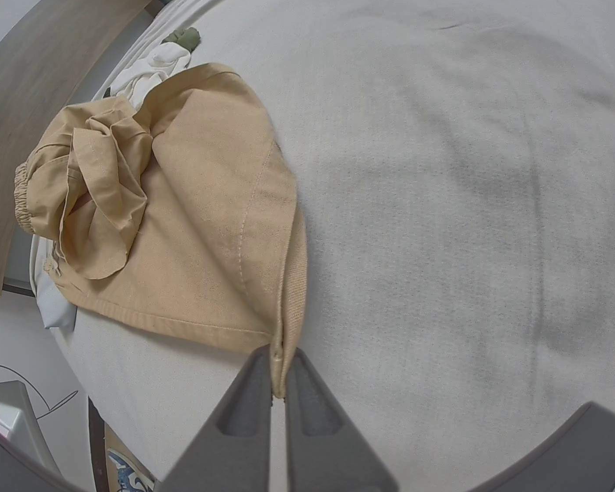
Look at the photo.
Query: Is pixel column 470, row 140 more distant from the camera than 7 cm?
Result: yes
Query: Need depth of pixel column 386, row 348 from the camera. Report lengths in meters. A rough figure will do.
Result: 0.11 m.
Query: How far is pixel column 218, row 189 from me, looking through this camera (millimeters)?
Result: Maybe 119 mm.
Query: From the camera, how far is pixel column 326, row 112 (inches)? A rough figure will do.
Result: Its depth is about 6 in.
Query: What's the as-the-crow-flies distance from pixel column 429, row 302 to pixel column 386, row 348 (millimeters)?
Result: Straight line: 31 mm.
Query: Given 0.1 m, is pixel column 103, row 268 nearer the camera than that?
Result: no
